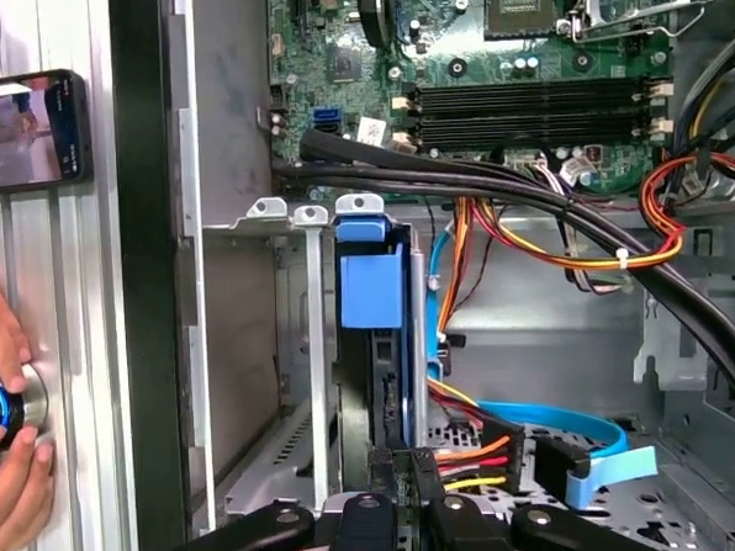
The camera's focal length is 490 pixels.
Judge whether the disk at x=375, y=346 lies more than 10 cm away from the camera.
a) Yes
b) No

a

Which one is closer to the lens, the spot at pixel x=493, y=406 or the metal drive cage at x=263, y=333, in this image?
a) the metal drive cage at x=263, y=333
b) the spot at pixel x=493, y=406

b

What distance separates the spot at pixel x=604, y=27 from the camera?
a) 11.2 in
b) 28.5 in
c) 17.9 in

a

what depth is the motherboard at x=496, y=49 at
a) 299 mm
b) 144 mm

a

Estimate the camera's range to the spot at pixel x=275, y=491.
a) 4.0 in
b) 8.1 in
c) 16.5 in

b

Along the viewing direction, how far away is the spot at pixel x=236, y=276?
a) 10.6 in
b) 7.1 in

a

